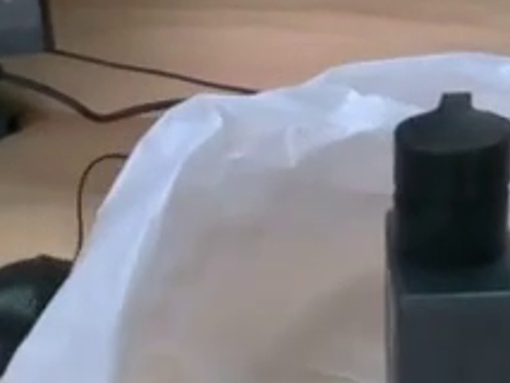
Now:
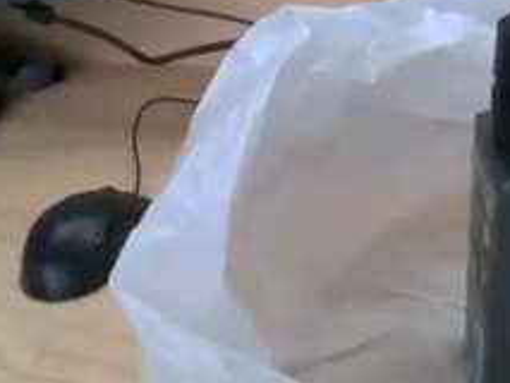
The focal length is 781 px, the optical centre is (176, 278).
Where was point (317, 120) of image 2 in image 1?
[237, 204]
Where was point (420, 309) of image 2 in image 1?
out of view
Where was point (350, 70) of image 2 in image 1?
[268, 156]
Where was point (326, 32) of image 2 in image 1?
[242, 119]
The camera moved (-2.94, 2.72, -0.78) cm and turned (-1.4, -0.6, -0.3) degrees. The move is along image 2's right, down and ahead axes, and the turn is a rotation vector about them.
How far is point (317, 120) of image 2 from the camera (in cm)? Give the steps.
In image 1: (237, 204)
Lens distortion: small
Corrected for the turn = (237, 204) rotated by (1.4, 0.6, 0.3) degrees = (246, 185)
Shift in x = 246 − 317 = -71 px
Pixels from centre = 246 − 176 = 70 px
Depth = (focal length × move right − pixels from centre × move ahead) / shift = (781 × (-2.94) − 70 × (-0.78)) / (-71) = (-2296.14 − (-54.6)) / (-71) = -2241.54 / (-71) = 31.6 cm
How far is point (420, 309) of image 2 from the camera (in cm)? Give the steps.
In image 1: out of view, so can't triangulate
Estimated depth ≈ 34.2 cm
